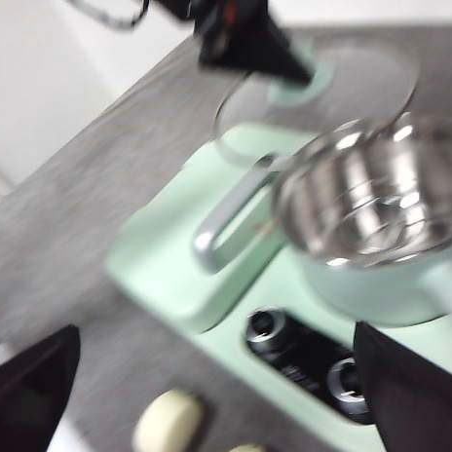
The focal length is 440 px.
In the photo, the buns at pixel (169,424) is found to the left of the gripper.
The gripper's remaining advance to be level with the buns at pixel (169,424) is 19 centimetres.
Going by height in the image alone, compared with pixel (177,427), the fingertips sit higher.
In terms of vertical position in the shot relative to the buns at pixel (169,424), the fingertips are further up.
